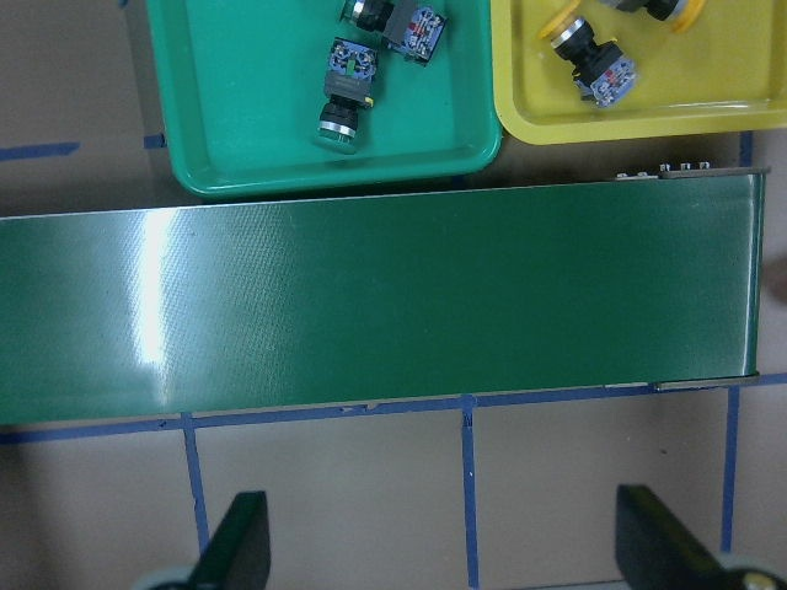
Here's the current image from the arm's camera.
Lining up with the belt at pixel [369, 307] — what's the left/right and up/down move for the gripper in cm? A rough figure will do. left 3 / up 2
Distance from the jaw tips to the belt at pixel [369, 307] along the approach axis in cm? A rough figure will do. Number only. 25
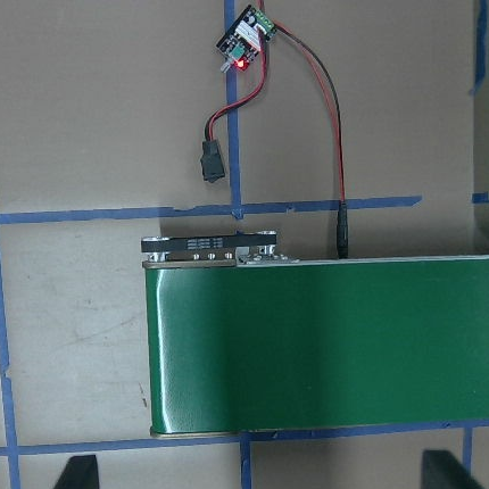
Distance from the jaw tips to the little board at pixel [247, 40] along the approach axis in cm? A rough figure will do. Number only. 36
